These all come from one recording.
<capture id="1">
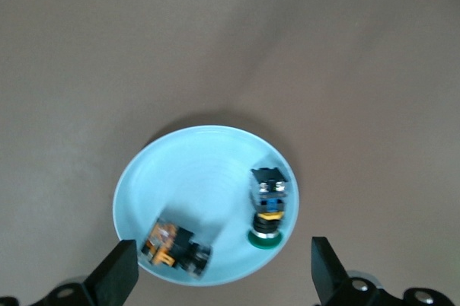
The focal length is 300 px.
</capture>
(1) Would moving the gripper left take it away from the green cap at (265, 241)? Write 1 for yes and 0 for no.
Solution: 1
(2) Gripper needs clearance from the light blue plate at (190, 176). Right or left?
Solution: right
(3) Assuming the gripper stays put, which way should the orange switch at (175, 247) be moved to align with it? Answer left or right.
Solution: right
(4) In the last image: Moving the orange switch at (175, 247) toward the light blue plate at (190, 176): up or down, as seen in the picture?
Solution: up
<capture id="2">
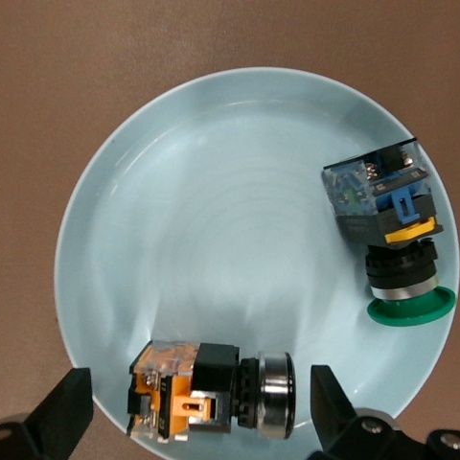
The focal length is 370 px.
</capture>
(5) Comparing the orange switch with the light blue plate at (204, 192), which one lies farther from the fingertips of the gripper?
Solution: the light blue plate
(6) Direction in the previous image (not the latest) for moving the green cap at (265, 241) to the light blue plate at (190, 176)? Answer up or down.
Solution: up
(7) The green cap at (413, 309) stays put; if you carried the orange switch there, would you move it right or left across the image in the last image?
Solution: right
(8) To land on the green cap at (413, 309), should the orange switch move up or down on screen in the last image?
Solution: up
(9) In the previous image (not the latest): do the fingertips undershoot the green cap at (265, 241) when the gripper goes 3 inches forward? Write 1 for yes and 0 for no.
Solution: 1
